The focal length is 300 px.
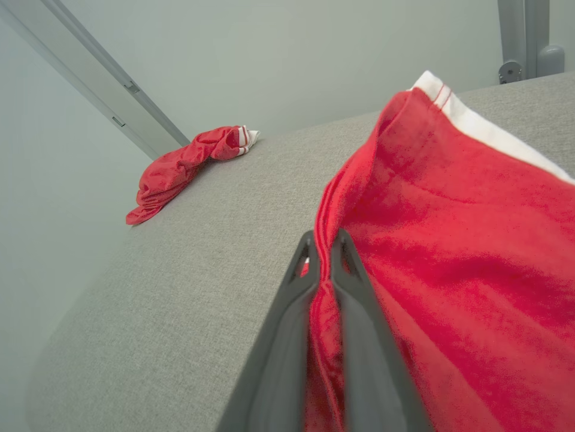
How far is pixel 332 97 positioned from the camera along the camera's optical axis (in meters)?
0.70

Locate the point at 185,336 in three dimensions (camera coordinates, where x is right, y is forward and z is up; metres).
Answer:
(-0.091, 0.277, -0.110)

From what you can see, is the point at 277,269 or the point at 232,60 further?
the point at 232,60

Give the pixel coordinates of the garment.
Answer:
[470, 252]

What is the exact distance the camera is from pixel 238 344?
235 mm

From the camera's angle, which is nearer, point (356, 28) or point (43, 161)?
point (356, 28)

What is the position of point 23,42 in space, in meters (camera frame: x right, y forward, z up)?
(-0.663, 0.765, 0.435)

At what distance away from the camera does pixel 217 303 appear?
279 millimetres

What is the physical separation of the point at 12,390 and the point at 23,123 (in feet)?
2.16

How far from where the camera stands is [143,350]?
11.96 inches

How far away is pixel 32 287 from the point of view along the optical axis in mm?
788

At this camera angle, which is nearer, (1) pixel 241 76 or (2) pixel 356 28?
(2) pixel 356 28

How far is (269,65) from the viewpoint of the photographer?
0.70m

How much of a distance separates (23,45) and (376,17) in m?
0.86

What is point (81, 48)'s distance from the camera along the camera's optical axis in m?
0.86

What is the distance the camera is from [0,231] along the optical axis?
741 millimetres

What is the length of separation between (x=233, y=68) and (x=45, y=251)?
0.68m

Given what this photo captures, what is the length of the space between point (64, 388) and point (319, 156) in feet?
1.32
